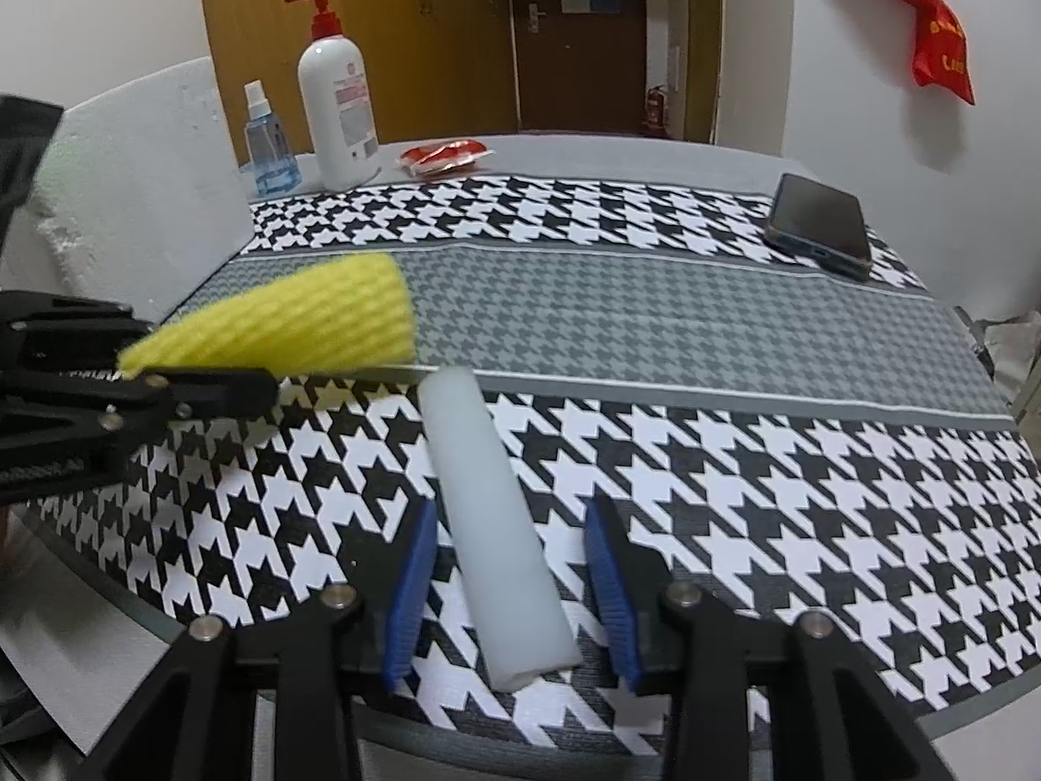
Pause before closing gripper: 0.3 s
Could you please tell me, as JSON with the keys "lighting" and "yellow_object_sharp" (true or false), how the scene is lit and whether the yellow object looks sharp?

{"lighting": "bright indoor light", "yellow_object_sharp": false}

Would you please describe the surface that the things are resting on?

They are on a table with a black, white and grey houndstooth-patterned covering.

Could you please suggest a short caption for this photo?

Robot grippers at work over a table

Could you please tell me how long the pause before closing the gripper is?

The pause before closing the gripper is 0.3 s.

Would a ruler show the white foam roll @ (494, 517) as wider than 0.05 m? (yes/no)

no

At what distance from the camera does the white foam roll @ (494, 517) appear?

0.120 m.

